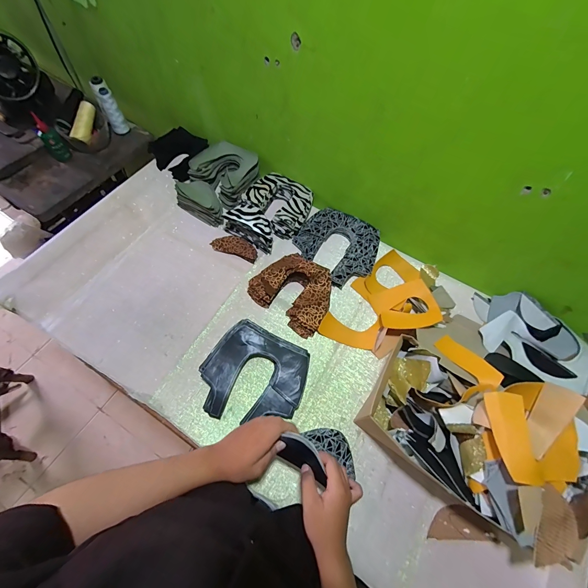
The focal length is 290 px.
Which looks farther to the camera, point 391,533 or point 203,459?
point 391,533

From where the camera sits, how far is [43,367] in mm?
1252

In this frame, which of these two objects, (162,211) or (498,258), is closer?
(498,258)

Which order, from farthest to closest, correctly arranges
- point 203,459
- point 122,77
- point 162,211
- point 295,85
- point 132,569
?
point 122,77
point 162,211
point 295,85
point 203,459
point 132,569

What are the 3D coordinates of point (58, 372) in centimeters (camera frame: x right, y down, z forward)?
(-97.9, 32.8, 122.2)

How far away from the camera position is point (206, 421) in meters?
0.539

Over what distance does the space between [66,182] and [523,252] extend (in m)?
1.110

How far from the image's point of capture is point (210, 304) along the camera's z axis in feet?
2.094

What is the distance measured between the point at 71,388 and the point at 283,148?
127.5 centimetres

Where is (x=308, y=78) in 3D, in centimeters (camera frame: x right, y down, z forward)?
(2.7, -40.5, 55.2)

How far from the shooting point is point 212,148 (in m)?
0.777

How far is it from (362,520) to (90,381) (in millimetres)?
1224

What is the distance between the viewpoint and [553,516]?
40.9 cm

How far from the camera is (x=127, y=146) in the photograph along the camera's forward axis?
0.853 metres

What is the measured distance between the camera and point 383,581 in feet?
1.519

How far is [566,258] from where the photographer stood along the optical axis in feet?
1.788

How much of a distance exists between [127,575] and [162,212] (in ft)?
2.354

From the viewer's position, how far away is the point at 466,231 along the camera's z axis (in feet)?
1.991

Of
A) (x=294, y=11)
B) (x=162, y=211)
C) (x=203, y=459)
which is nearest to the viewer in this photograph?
(x=203, y=459)

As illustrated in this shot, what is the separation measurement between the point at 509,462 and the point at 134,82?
1.215m

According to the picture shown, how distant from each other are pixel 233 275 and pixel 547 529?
667mm

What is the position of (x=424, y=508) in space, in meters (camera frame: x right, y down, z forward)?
(0.224, 0.368, 0.503)

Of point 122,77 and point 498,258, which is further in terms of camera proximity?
point 122,77
